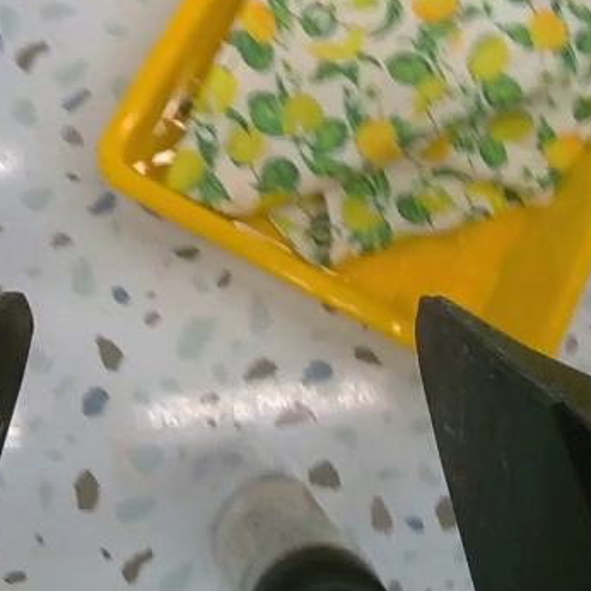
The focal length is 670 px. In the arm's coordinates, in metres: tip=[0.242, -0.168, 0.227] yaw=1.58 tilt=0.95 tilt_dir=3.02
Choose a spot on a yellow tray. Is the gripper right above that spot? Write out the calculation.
Yellow tray: at (514, 270)
Where the gripper would land: (166, 285)
Gap right in the picture ≈ 0.198 m
Gap up in the picture ≈ 0.007 m
Picture right, in the arm's axes = (cos(yaw), sin(yaw)) = (cos(1.58), sin(1.58)) = (-0.009, 1.000)
Picture up, in the arm's axes = (-sin(yaw), cos(yaw)) = (-1.000, -0.009)
Move = gap right × picture right + gap up × picture up = 0.198 × (-0.009, 1.000) + 0.007 × (-1.000, -0.009) = (-0.009, 0.198) m
Goal = tip + move = (0.242, -0.168) + (-0.009, 0.198) = (0.233, 0.030) m
Length of the move = √((-0.009)² + 0.198²) = 0.198 m
Lined up (within 0.02 m)? 0.198 ≥ 0.02, so no
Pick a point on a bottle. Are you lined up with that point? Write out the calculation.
Bottle: at (279, 552)
Where the gripper would land: (166, 285)
Gap right in the picture ≈ 0.044 m
Gap up in the picture ≈ -0.110 m
Picture right, in the arm's axes = (cos(yaw), sin(yaw)) = (cos(1.58), sin(1.58)) = (-0.009, 1.000)
Picture up, in the arm's axes = (-sin(yaw), cos(yaw)) = (-1.000, -0.009)
Move = gap right × picture right + gap up × picture up = 0.044 × (-0.009, 1.000) + (-0.110) × (-1.000, -0.009) = (0.110, 0.045) m
Goal = tip + move = (0.242, -0.168) + (0.110, 0.045) = (0.352, -0.123) m
Length of the move = √(0.110² + 0.045²) = 0.119 m
Lined up (within 0.02 m)? 0.119 ≥ 0.02, so no
